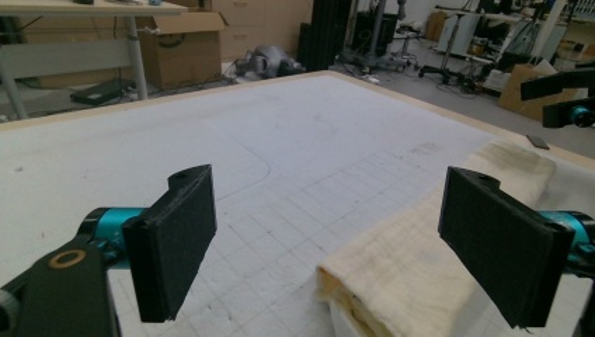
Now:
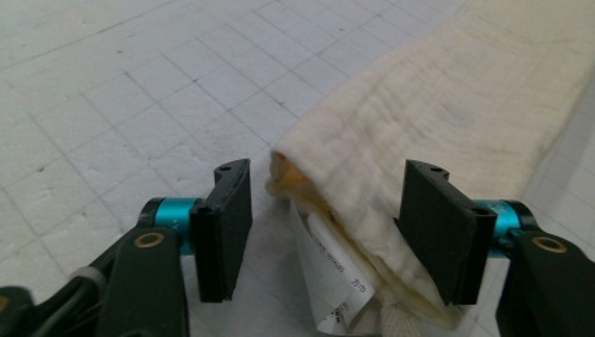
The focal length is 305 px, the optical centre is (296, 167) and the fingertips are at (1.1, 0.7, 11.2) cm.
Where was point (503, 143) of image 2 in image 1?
[453, 274]
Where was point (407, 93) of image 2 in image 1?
[396, 242]
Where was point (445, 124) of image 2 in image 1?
[421, 262]
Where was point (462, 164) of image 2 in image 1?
[431, 285]
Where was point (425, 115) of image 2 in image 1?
[408, 256]
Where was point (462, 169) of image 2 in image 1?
[431, 287]
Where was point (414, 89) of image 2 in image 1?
[401, 240]
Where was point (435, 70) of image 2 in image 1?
[414, 230]
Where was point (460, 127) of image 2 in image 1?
[430, 263]
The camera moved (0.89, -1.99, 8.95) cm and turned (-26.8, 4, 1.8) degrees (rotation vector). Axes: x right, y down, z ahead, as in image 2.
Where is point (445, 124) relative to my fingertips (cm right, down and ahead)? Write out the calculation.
Same point in image 1: (421, 262)
Lens distortion: small
With the camera's turn undone = (421, 262) rotated by (26.8, -4, -1.8) degrees = (394, 112)
Disparity in x = 394 − 445 = -51 px
Pixels from centre = 394 − 296 = 98 px
Depth = (focal length × move right − pixels from centre × move ahead) / disparity = (305 × 0.89 − 98 × 8.95) / (-51) = (271.45 − 877.1) / (-51) = -605.65 / (-51) = 11.9 cm
Right of the camera = (x − centre x) × depth / focal length = (445 − 296) × 11.9 / 305 = 5.8 cm
Down from the camera = (y − centre y) × depth / focal length = (124 − 167) × 11.9 / 305 = -1.7 cm
From the fingertips = (right, down, depth) − fingertips = (5.8, -1.7, 11.9) − (1.1, 0.7, 11.2) = (4.7, -2.4, 0.7) cm
Is that point where the fingertips would close? no
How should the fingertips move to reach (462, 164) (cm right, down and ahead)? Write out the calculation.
Same point in image 1: (431, 285)
Lens distortion: small
With the camera's turn undone = (431, 285) rotated by (26.8, -4, -1.8) degrees = (400, 132)
Disparity in x = 400 − 462 = -62 px
Pixels from centre = 400 − 296 = 104 px
Depth = (focal length × move right − pixels from centre × move ahead) / disparity = (305 × 0.89 − 104 × 8.95) / (-62) = (271.45 − 930.8) / (-62) = -659.35 / (-62) = 10.6 cm
Right of the camera = (x − centre x) × depth / focal length = (462 − 296) × 10.6 / 305 = 5.8 cm
Down from the camera = (y − centre y) × depth / focal length = (164 − 167) × 10.6 / 305 = -0.1 cm
From the fingertips = (right, down, depth) − fingertips = (5.8, -0.1, 10.6) − (1.1, 0.7, 11.2) = (4.7, -0.8, -0.6) cm
Is that point where the fingertips would close? maybe
